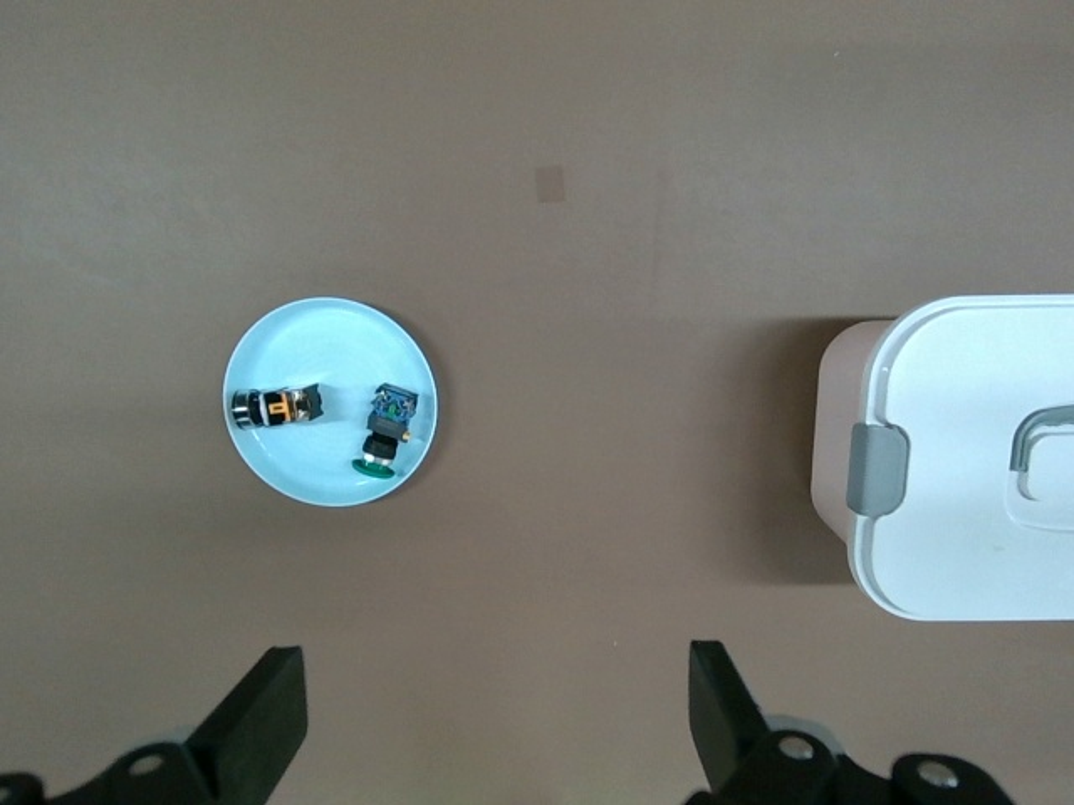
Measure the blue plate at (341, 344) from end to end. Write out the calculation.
Actual size ≈ 18.6 cm
Edge pixels: (224, 402), (437, 402)
Size in pixels = 437 - 224 = 213 px
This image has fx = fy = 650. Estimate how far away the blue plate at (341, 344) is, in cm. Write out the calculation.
Depth = focal length × actual size / size in pixels = 650 × 18.6 / 213 = 56.8 cm
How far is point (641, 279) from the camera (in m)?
0.57
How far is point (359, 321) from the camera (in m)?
0.57
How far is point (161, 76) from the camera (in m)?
0.53
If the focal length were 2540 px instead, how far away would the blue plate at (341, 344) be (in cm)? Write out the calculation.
Depth = focal length × actual size / size in pixels = 2540 × 18.6 / 213 = 221.8 cm
